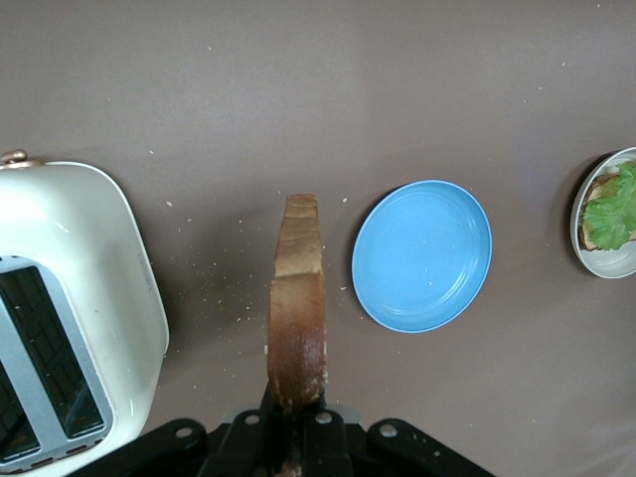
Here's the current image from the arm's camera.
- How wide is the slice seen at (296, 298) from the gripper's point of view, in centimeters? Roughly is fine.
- 2 cm
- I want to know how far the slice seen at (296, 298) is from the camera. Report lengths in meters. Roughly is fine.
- 0.13 m
